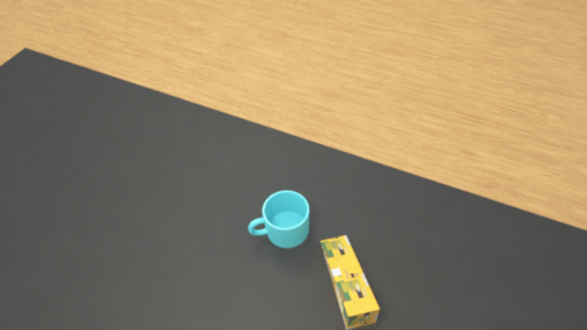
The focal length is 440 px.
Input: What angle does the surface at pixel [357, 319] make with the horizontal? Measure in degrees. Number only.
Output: 90
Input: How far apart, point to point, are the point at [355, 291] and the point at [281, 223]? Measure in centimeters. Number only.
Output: 20.0
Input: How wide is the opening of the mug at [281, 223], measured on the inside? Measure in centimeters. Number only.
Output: 7.6
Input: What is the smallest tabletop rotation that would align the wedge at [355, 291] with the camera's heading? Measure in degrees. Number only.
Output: 9
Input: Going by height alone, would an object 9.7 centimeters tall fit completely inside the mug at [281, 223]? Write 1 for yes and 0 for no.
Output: 0
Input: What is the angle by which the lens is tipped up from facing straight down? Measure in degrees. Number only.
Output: 39
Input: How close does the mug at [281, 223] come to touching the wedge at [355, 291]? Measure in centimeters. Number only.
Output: 2.6
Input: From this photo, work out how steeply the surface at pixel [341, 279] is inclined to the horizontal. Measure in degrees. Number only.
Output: 19
